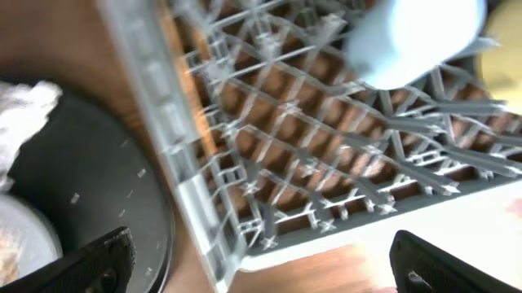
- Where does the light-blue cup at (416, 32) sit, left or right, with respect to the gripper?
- Right.
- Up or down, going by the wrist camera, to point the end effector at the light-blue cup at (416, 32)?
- Up.
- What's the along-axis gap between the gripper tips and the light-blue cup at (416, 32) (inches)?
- 4.4in.
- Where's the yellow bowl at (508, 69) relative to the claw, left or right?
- Right.
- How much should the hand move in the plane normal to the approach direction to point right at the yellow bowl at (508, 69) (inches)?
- Right 8.2in; up 1.5in.
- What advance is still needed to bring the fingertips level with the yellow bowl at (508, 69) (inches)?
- 6.2in.
